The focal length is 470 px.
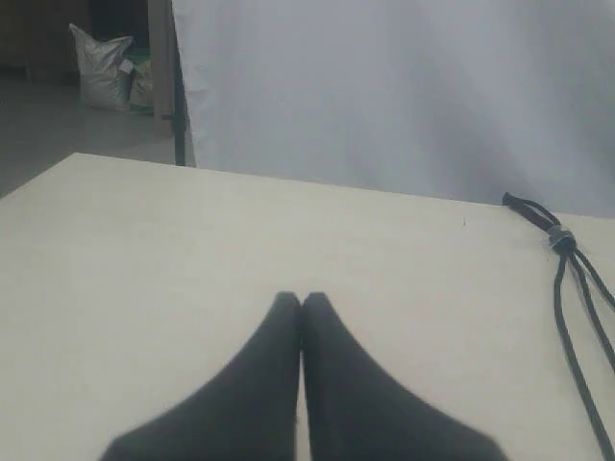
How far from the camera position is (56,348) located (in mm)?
377

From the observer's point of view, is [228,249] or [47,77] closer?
[228,249]

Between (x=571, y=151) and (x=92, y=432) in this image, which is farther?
(x=571, y=151)

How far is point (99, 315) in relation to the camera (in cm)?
41.7

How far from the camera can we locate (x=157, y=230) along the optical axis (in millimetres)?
558

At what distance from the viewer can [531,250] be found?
0.60m

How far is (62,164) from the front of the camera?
27.43 inches

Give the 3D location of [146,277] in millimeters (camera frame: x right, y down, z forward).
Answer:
(-159, 68, 474)

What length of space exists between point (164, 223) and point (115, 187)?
123 mm

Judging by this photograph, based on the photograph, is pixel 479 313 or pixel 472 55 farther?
pixel 472 55

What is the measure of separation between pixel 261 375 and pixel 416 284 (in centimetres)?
44.9

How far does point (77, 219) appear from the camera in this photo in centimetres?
56.3

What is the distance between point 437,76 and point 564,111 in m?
0.26

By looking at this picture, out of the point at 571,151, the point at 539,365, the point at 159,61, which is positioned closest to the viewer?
the point at 539,365

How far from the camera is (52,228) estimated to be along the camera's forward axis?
0.54 metres

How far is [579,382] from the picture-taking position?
1.285ft

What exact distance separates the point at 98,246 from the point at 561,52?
83.4 centimetres

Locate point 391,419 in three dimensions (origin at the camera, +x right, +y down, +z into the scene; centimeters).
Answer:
(1.1, 2.8, 6.3)

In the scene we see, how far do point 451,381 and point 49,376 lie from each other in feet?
1.00

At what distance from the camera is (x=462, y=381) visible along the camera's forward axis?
381mm

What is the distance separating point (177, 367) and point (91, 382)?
60mm

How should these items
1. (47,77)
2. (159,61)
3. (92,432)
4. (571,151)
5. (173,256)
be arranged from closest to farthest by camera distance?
(92,432) < (173,256) < (571,151) < (159,61) < (47,77)

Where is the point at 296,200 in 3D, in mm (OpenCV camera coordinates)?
(-13, -13, 670)
